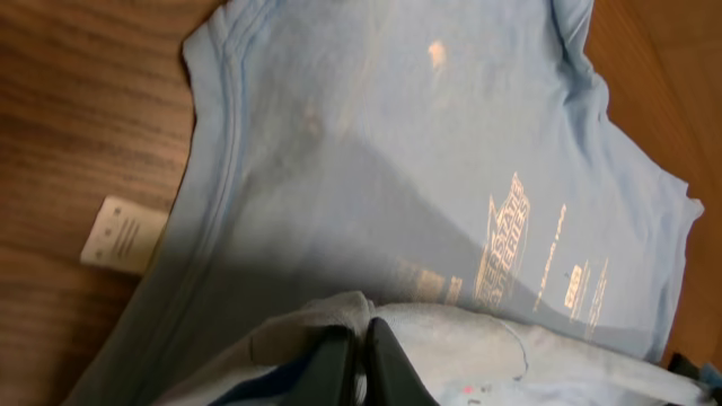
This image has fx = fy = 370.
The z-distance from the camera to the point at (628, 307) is 45.3 cm.
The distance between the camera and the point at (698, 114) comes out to 47.7 cm.
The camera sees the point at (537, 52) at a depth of 28.7 cm.
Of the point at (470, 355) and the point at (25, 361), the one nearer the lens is the point at (25, 361).
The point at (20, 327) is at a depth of 13.1 cm.
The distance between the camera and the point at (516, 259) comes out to 30.2 cm.
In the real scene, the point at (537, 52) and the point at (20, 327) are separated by 34.6 cm, point to point.
